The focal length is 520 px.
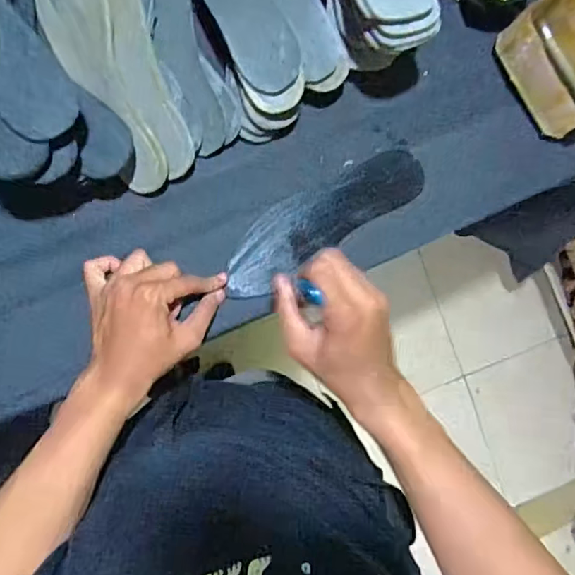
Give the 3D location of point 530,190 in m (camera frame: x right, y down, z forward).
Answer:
(0.266, -0.105, 0.585)

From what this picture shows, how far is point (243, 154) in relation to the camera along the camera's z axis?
20.84 inches

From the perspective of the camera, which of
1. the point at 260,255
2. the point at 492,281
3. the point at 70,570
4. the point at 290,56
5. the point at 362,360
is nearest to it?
the point at 70,570

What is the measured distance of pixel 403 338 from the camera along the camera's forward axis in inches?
59.96

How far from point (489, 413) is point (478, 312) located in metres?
0.300

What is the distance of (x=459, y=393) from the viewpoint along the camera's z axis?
1.529 meters

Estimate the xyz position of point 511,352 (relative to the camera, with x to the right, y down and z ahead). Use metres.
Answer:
(0.638, 0.187, 1.507)

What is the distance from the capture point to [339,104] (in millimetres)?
548

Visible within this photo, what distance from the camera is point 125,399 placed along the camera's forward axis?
0.435 metres

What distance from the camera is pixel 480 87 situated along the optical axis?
57.2cm

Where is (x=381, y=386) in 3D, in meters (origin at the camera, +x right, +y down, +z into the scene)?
(0.074, 0.079, 0.413)

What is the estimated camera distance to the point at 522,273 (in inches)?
52.76

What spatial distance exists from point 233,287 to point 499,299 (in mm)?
1187

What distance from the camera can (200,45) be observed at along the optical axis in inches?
19.10

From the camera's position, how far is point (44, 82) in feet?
1.306

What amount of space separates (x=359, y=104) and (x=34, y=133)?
316mm

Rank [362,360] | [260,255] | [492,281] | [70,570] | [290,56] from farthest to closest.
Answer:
[492,281] > [260,255] > [290,56] > [362,360] > [70,570]

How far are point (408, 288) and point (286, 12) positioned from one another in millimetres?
1112

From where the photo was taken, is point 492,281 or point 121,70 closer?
point 121,70

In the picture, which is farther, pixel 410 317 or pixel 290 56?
pixel 410 317

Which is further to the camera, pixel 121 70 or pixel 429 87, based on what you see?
pixel 429 87

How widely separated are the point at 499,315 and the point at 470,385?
0.217 m

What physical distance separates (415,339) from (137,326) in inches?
47.13
